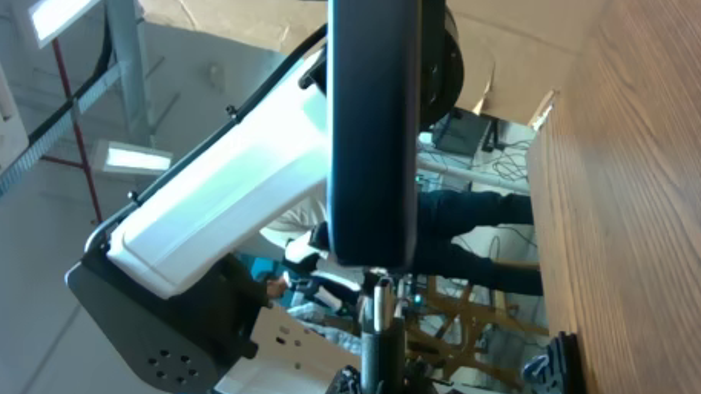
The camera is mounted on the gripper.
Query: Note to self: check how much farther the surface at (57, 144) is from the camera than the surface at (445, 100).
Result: Around 3874 mm deeper.
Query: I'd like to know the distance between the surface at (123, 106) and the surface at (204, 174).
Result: That's roughly 4734 mm.
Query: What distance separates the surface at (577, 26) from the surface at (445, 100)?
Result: They're about 581 mm apart.
